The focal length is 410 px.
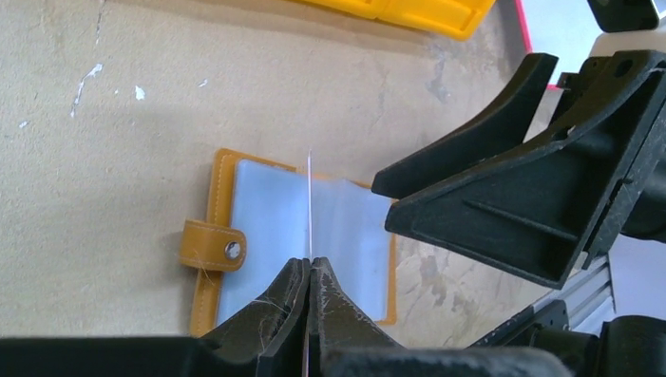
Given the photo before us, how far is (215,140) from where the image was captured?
0.773ft

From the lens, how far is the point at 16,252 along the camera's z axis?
171mm

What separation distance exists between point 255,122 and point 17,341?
22.8 cm

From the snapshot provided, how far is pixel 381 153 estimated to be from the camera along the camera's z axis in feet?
1.074

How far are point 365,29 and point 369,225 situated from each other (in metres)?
0.157

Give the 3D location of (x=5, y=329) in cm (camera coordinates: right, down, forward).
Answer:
(-13.6, 5.8, 16.6)

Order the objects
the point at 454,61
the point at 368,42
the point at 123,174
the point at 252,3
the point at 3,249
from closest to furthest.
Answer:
the point at 3,249
the point at 123,174
the point at 252,3
the point at 368,42
the point at 454,61

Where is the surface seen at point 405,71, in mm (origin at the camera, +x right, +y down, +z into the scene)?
(63, -101, 357)

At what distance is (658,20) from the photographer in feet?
0.594

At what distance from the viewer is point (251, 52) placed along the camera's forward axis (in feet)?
0.843

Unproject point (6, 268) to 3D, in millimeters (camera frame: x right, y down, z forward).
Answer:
(-137, 33, 168)

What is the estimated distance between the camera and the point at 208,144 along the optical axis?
0.764 ft

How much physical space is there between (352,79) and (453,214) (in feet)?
0.551

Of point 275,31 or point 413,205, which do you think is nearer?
point 413,205

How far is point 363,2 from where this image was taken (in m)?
0.279

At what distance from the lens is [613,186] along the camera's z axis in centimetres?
16.5

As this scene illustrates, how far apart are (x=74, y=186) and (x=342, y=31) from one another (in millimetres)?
214

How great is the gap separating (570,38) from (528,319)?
0.314 metres

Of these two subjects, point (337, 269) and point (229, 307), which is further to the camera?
point (337, 269)

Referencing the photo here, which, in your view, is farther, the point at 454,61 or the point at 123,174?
the point at 454,61

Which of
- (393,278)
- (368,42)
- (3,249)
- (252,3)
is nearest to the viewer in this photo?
(3,249)

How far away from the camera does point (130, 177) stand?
0.204 meters

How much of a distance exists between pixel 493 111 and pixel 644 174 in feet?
0.271
